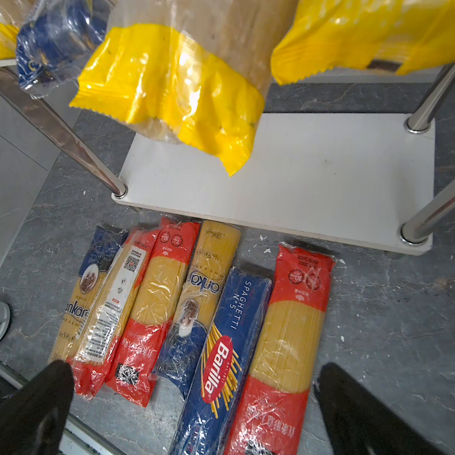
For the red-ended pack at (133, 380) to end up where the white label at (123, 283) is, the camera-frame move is 27 mm to the left, 134 mm up and 42 mm forward.
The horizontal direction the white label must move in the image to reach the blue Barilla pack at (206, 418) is right.
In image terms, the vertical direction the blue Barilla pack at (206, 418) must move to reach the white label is up.
